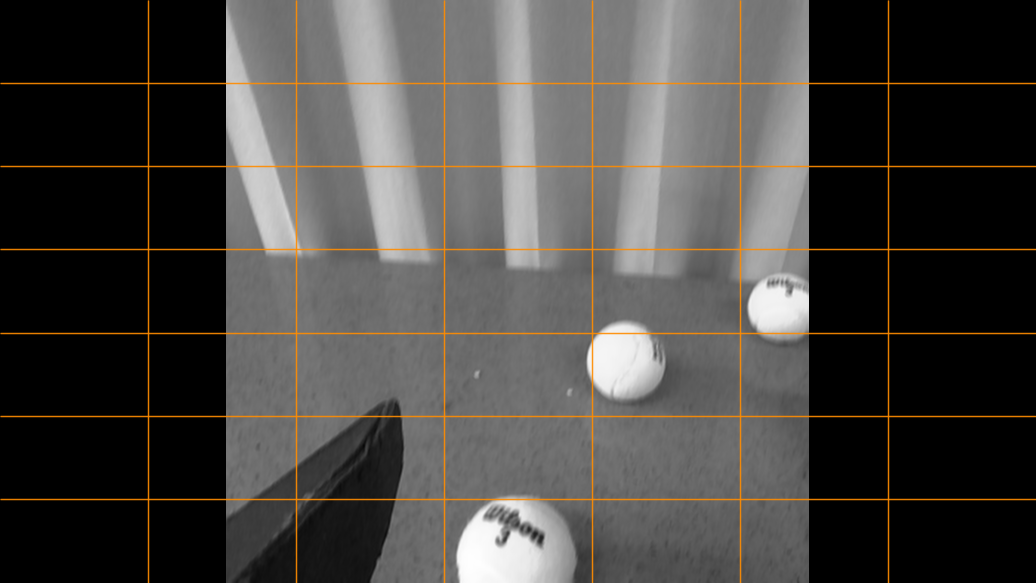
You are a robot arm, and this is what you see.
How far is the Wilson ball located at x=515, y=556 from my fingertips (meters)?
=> 0.249
